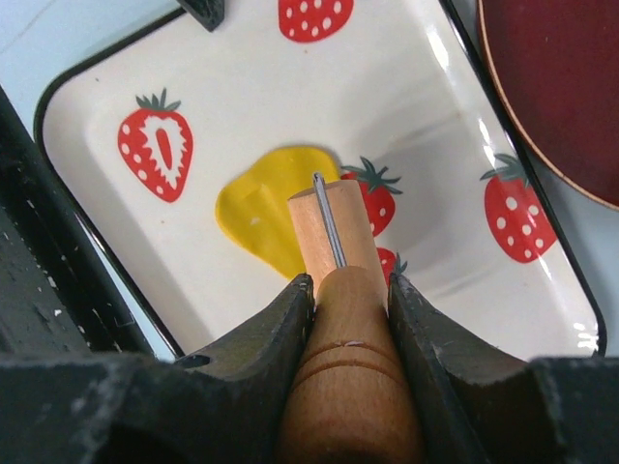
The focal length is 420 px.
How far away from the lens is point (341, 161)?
0.910 feet

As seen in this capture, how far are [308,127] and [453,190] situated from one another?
0.108m

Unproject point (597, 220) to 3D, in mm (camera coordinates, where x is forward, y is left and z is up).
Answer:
(285, -212, 8)

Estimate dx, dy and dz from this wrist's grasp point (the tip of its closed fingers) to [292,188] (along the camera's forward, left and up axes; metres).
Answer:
(0.128, 0.026, 0.047)

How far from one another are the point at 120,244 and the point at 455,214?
0.738 ft

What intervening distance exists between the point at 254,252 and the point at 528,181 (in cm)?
19.1

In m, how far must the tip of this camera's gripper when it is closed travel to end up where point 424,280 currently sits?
0.154

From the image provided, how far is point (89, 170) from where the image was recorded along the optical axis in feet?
0.911

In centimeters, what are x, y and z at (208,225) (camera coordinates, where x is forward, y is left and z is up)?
(28.3, 6.6, 0.4)

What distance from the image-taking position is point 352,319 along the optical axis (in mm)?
102

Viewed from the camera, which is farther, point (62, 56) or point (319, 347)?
point (62, 56)

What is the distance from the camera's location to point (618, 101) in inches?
10.69

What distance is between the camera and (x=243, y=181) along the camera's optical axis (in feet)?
0.909

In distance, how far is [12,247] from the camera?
28.7cm

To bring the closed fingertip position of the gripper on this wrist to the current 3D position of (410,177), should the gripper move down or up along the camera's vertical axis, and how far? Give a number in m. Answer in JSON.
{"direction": "up", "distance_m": 0.055}

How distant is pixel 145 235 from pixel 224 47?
13.1 cm

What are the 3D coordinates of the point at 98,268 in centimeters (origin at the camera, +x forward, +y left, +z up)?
(30.6, 14.7, -2.5)

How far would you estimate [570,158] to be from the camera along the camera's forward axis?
27.4 centimetres

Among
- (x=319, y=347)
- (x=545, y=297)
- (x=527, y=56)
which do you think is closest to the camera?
(x=319, y=347)

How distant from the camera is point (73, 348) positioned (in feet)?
0.969

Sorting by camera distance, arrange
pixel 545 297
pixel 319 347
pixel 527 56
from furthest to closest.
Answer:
pixel 545 297 → pixel 527 56 → pixel 319 347

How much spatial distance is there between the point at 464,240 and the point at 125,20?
26.3 centimetres

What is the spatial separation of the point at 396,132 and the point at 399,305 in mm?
193

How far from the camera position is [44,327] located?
0.293 metres

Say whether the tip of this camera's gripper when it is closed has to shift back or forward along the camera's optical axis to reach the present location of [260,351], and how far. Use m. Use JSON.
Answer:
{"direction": "back", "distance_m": 0.068}

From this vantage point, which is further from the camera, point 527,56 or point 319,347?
point 527,56
